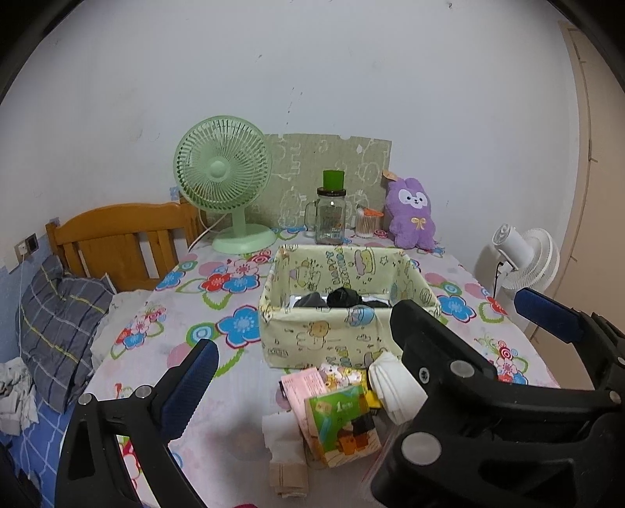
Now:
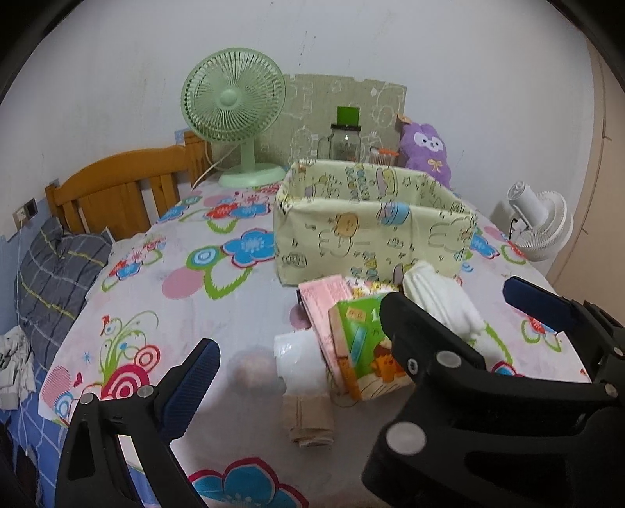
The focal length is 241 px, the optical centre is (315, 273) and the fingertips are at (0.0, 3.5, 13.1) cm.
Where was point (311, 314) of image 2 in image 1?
[290, 401]
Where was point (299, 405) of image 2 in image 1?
[281, 469]
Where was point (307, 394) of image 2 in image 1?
[287, 461]
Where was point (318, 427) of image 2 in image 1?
[295, 486]
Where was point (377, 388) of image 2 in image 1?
[340, 459]
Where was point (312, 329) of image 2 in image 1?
[292, 412]
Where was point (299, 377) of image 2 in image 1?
[282, 449]
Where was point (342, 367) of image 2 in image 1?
[314, 443]
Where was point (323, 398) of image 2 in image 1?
[299, 465]
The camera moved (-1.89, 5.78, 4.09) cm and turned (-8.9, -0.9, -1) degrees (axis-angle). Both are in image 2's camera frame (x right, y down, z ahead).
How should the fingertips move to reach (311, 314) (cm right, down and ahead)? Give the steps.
Match in image 1: (290, 401)
Lens distortion: too large to triangulate
Depth by eye ≈ 18.3 cm
Right of the camera = (x - centre x) · depth / focal length = (311 - 315) · 18.3 / 241 = -0.3 cm
Down from the camera = (y - centre y) · depth / focal length = (314 - 273) · 18.3 / 241 = 3.1 cm
From the fingertips = (right, down, depth) - fingertips = (-0.3, 3.1, 18.3) - (0.0, 3.5, 13.1) = (-0.3, -0.4, 5.2) cm
Would the fingertips close on that exact spot? no
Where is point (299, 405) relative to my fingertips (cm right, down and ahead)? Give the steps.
Match in image 1: (281, 469)
Lens distortion: too large to triangulate
Depth by eye ≈ 13.7 cm
Right of the camera ≈ -1.0 cm
Down from the camera ≈ 8.4 cm
From the fingertips = (right, down, depth) - fingertips = (-1.0, 8.4, 13.7) - (0.0, 3.5, 13.1) = (-1.0, 4.9, 0.6) cm
Would the fingertips close on that exact spot? no
